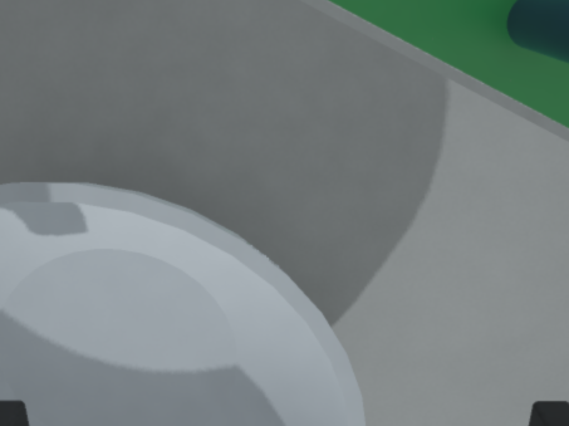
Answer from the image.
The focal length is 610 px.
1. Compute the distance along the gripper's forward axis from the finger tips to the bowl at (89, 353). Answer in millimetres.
23mm
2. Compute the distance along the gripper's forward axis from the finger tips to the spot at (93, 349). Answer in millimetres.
23mm
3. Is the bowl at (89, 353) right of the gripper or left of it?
left
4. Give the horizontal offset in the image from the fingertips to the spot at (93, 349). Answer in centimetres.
left: 4.0cm
